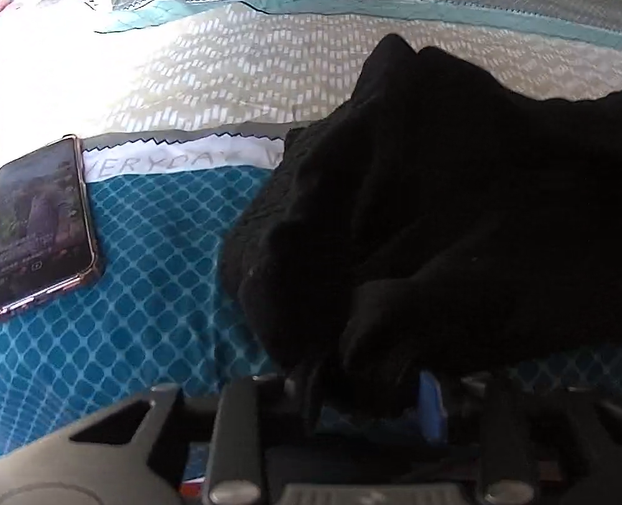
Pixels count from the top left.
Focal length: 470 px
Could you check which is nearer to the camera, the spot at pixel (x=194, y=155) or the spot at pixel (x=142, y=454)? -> the spot at pixel (x=142, y=454)
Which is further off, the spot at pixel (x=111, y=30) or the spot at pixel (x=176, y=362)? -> the spot at pixel (x=111, y=30)
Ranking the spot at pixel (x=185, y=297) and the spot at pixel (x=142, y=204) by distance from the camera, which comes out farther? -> the spot at pixel (x=142, y=204)
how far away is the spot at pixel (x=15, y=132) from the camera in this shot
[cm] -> approx. 34.4 cm
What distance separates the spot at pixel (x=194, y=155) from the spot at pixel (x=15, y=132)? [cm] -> approx. 19.4 cm
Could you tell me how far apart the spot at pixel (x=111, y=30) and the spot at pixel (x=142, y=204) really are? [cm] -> approx. 36.5 cm
